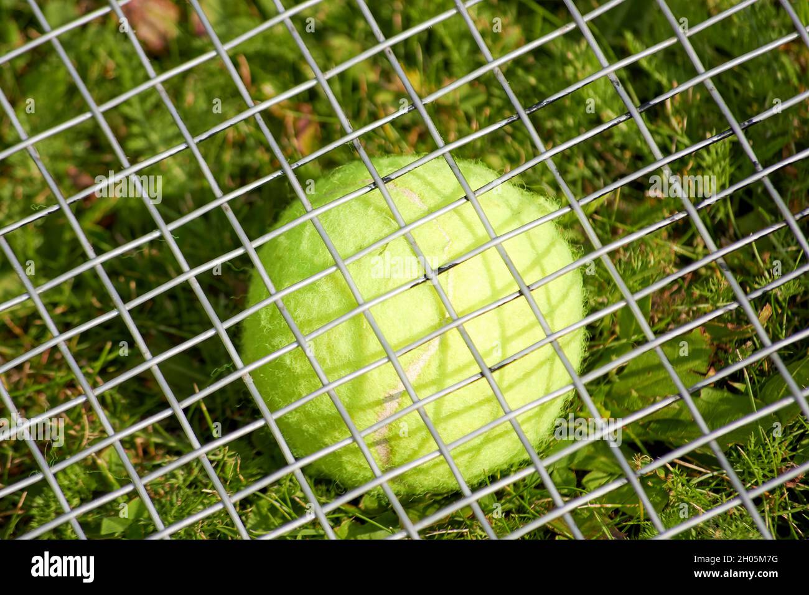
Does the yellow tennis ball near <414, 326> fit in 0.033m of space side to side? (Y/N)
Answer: N
